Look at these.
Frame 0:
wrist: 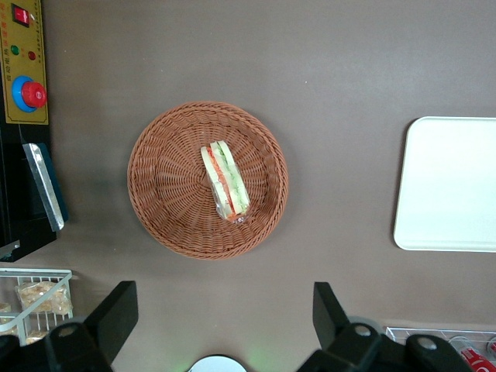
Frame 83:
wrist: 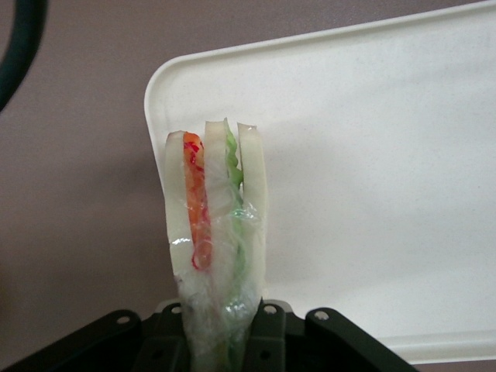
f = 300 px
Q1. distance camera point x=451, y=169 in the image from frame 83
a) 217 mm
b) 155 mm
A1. a

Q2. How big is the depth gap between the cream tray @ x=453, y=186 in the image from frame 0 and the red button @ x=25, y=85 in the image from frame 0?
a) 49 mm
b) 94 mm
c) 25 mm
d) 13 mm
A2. b

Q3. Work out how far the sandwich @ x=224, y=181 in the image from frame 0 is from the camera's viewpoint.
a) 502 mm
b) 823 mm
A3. a

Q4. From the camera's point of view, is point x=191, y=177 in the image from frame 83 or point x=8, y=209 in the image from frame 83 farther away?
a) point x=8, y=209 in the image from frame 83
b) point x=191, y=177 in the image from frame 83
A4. a

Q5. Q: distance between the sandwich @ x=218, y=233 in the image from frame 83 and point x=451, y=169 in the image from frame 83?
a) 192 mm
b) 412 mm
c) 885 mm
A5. a

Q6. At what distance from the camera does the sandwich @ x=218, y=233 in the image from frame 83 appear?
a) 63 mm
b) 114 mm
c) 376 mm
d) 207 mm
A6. b

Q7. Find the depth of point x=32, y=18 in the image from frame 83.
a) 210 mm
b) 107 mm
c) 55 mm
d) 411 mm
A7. a

